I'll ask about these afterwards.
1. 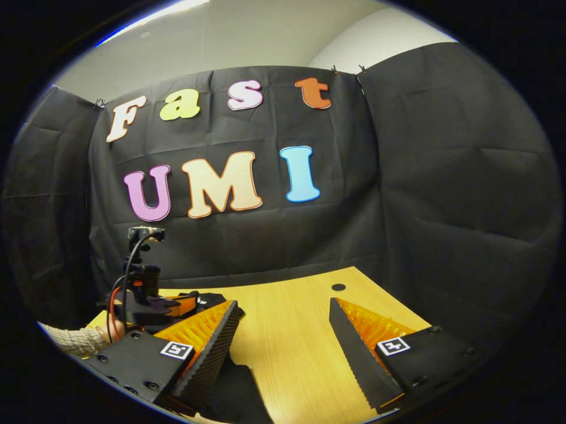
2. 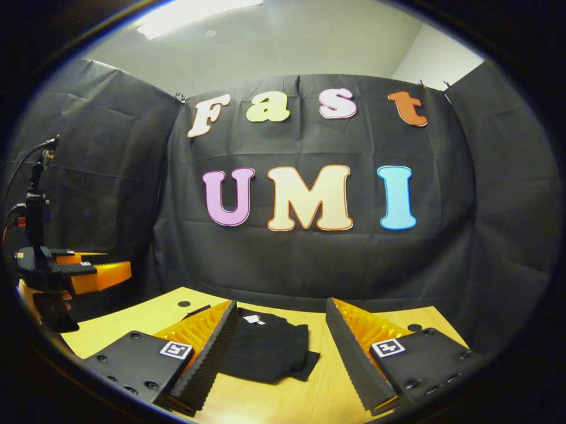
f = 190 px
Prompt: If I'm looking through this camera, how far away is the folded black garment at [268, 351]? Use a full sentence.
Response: The z-distance from the camera to the folded black garment at [268, 351] is 13.4 inches.

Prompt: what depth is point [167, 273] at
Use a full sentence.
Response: The camera's distance to point [167, 273] comes out to 36.1 inches.

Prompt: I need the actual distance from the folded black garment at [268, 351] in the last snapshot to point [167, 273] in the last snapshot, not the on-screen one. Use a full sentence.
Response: The vector from the folded black garment at [268, 351] in the last snapshot to point [167, 273] in the last snapshot has a length of 33.8 inches.

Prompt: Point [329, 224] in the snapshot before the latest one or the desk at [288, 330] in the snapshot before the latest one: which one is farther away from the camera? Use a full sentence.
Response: Of point [329, 224] in the snapshot before the latest one and the desk at [288, 330] in the snapshot before the latest one, the more remote from the camera is point [329, 224] in the snapshot before the latest one.

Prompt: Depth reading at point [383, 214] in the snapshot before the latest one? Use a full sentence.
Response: Point [383, 214] in the snapshot before the latest one lies at roughly 39.2 inches from the camera.

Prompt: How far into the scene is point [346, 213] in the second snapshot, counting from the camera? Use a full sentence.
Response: Measured from the camera, point [346, 213] in the second snapshot is 29.5 inches away.

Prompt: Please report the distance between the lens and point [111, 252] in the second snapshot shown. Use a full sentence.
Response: From where the picture was taken, point [111, 252] in the second snapshot shown is about 26.0 inches away.

